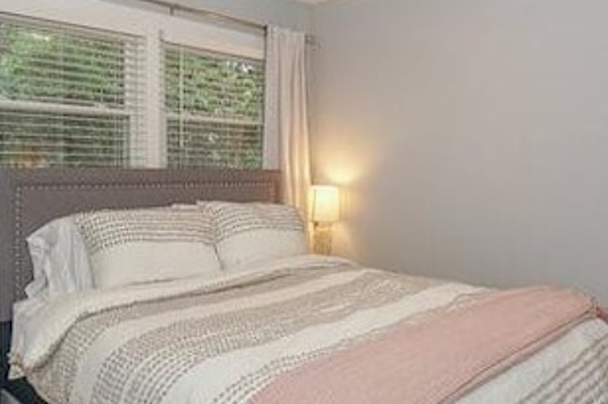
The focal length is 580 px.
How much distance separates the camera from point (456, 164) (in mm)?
3095

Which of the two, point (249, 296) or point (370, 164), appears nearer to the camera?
point (249, 296)

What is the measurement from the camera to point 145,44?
3139mm

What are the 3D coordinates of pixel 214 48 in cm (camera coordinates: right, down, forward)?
(-52, -91, 343)

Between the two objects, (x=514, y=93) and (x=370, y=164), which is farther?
(x=370, y=164)

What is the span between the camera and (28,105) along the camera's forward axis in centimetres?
278

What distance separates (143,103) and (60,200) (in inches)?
27.6

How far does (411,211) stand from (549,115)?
973 millimetres

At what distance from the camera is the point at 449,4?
3077 mm

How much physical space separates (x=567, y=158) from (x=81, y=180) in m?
2.30

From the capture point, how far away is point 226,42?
3.47 meters

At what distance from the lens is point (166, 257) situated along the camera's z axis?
2576mm

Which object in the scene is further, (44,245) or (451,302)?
(44,245)

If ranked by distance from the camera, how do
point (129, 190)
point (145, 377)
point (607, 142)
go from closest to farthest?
point (145, 377)
point (607, 142)
point (129, 190)

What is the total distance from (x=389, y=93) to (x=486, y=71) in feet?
2.16

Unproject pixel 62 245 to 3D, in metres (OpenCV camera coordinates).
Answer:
(-1.03, 0.19, 2.57)

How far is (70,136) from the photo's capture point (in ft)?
9.61

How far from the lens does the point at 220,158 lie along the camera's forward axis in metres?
3.54

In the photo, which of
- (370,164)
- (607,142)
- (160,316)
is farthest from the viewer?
(370,164)

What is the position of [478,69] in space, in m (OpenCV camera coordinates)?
(0.93, -0.70, 2.97)

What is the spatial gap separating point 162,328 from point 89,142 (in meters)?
1.47

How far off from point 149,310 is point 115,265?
16.8 inches

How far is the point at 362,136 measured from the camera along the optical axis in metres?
3.61
